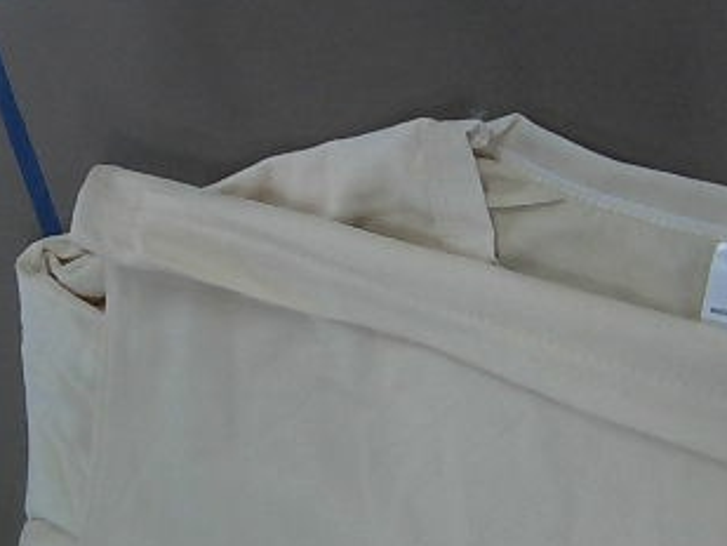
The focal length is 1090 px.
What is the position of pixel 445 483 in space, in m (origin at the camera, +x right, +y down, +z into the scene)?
(0.026, 0.068, 0.363)

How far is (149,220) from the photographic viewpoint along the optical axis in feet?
1.228

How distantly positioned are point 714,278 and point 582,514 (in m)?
0.084

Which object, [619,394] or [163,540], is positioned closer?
[619,394]

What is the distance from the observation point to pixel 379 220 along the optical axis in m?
0.355

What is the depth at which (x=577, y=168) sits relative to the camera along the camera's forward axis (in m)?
0.324

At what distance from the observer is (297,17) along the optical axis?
34.7 centimetres

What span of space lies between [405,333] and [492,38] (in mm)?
97

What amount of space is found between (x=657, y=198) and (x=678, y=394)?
5.6cm

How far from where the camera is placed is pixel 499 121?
331mm

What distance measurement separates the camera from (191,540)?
410mm

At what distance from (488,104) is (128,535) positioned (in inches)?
8.28

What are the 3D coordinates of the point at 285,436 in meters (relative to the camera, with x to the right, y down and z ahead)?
(-0.027, 0.057, 0.387)

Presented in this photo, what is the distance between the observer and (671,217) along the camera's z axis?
317 millimetres

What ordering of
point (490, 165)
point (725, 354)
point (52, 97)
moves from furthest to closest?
point (52, 97), point (490, 165), point (725, 354)

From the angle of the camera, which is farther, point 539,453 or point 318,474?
point 318,474

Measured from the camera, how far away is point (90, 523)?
418 millimetres

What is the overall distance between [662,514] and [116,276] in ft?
0.661

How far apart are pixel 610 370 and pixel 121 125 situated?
18.9cm

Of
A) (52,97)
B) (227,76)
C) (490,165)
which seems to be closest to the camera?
(490,165)

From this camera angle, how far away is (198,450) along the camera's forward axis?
40.5 cm

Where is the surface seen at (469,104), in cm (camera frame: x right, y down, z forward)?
(3.3, -5.2, 33.5)

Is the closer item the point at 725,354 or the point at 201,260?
the point at 725,354
